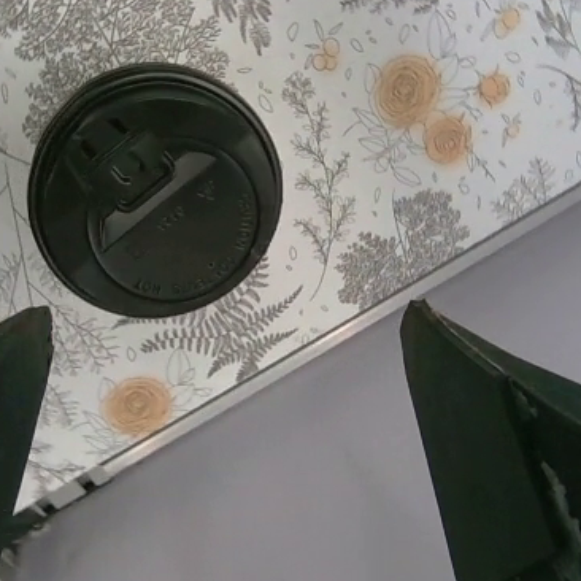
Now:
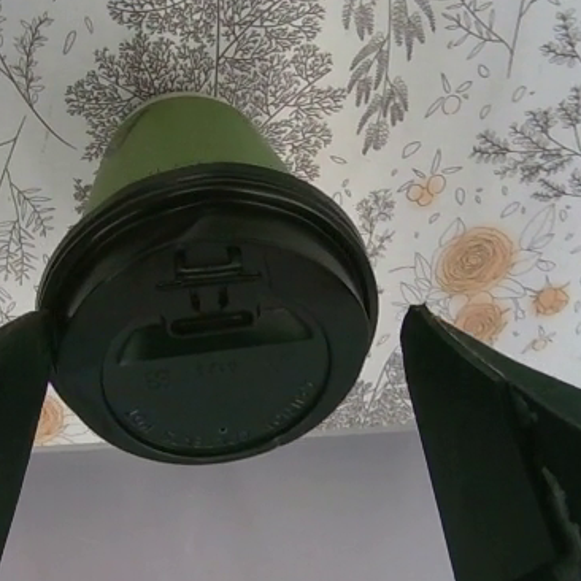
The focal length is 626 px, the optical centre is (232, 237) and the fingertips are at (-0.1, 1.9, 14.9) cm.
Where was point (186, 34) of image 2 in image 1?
[78, 41]
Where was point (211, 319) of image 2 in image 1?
[142, 183]
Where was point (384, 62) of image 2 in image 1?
out of view
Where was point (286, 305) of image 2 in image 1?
[181, 143]
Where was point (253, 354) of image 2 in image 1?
[187, 193]
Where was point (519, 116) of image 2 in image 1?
out of view
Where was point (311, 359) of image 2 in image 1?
[231, 175]
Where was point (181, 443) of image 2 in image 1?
[190, 290]
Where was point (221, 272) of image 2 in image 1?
[120, 142]
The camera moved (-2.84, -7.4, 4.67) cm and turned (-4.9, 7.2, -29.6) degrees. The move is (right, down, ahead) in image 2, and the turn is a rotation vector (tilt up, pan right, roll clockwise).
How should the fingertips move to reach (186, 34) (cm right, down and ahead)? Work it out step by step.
Same point in image 1: (78, 41)
Lens distortion: small
Without the rotation = (78, 41) rotated by (4.9, -7.2, 29.6) degrees = (129, -99)
Parallax in y = -99 - 34 = -133 px
Pixels from centre = -99 - 237 = -336 px
Depth = (focal length * move down - pixels from centre * move ahead) / parallax = (626 * (-7.4) - (-336) * 4.67) / (-133) = (-4632.4 - (-1569.12)) / (-133) = -3063.28 / (-133) = 23.0 cm
Right of the camera = (x - centre x) * depth / focal length = (186 - 232) * 23.0 / 626 = -1.7 cm
Down from the camera = (y - centre y) * depth / focal length = (34 - 237) * 23.0 / 626 = -7.5 cm
Offset = (right, down, depth) - fingertips = (-1.7, -7.5, 23.0) - (-0.1, 1.9, 14.9) = (-1.6, -9.4, 8.1) cm
Between the fingers? no
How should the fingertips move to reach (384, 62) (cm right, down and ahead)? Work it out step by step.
Same point in image 1: out of view, so can't triangulate
Depth ~ 24.5 cm
Right of the camera = (x - centre x) * depth / focal length = (384 - 232) * 24.5 / 626 = 5.9 cm
Down from the camera = (y - centre y) * depth / focal length = (62 - 237) * 24.5 / 626 = -6.8 cm
Offset = (right, down, depth) - fingertips = (5.9, -6.8, 24.5) - (-0.1, 1.9, 14.9) = (6.0, -8.7, 9.6) cm
Between the fingers? no
